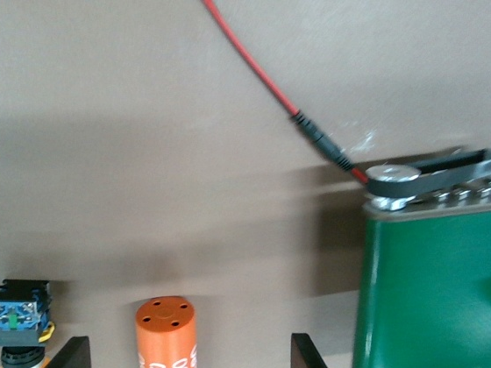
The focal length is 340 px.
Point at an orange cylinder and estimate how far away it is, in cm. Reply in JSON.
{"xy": [165, 320], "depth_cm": 25.1}
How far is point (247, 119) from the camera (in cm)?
23.3
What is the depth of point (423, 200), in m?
0.21
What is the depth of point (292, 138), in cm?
24.2
